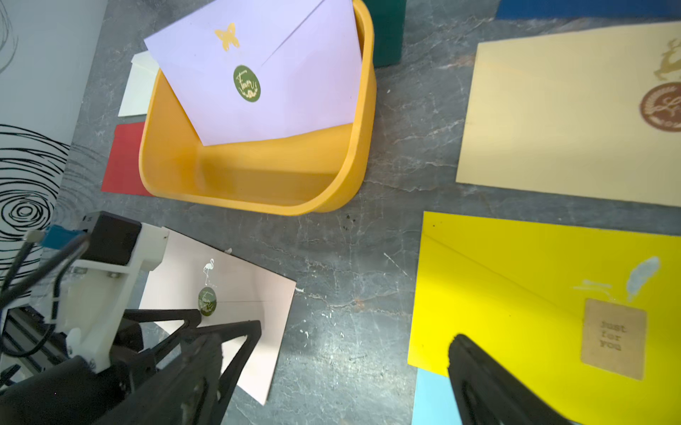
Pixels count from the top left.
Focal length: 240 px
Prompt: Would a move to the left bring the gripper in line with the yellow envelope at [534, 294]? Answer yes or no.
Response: No.

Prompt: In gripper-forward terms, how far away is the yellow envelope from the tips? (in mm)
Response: 57 mm.

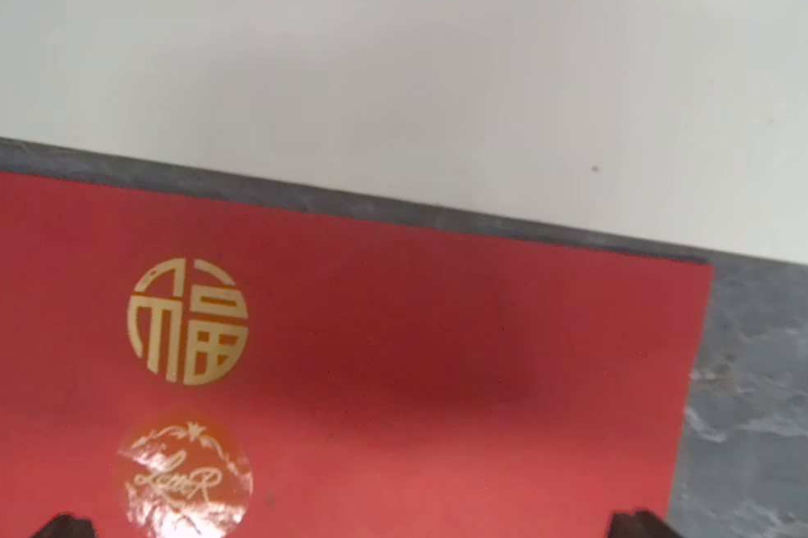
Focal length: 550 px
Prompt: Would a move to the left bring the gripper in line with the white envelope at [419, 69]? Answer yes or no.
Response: No.

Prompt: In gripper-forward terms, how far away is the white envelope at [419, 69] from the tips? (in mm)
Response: 51 mm.

